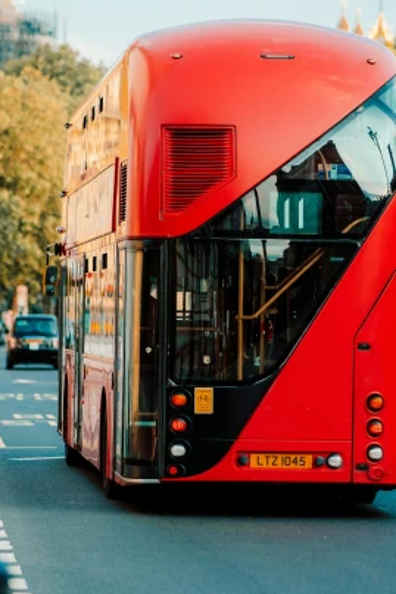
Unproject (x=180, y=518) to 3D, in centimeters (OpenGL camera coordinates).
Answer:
(-15, -185, -1591)

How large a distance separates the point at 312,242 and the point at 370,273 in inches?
21.2

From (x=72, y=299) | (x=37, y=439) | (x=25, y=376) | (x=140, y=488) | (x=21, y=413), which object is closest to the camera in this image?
(x=140, y=488)

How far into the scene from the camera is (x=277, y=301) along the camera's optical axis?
1556 centimetres

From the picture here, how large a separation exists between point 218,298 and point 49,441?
35.4 feet

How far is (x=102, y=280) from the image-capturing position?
1783 centimetres

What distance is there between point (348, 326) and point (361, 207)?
39.1 inches

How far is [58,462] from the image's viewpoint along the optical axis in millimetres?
22011

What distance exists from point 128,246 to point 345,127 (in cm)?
203

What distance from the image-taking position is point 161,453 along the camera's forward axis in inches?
609

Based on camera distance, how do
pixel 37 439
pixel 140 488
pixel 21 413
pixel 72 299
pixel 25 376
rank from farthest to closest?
pixel 25 376, pixel 21 413, pixel 37 439, pixel 72 299, pixel 140 488

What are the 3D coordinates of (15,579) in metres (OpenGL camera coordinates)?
(-1.11, -1.72, -11.57)

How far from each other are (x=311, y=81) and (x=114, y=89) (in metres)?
2.19

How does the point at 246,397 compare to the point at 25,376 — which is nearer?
the point at 246,397

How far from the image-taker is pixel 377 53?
1602 centimetres

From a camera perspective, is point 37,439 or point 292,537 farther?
point 37,439

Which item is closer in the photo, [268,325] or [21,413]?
[268,325]

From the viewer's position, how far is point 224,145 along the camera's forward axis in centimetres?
1553

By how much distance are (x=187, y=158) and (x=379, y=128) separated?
1615 millimetres

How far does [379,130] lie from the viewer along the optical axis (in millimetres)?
15726

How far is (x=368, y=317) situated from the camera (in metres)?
15.6

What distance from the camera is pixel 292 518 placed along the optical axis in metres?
16.2

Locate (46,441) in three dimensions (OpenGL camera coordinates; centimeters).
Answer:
(-207, -197, -2589)
